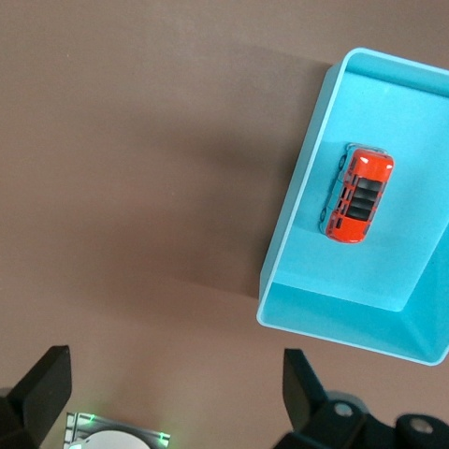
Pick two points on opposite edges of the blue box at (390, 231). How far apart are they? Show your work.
Real size ≈ 32.0 cm
Edge pixels: (360, 347), (433, 68)
Size in pixels = √((433 − 360)² + (347 − 68)²) = 288 px
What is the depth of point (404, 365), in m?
0.572
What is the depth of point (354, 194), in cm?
42.5
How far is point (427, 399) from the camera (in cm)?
59.3
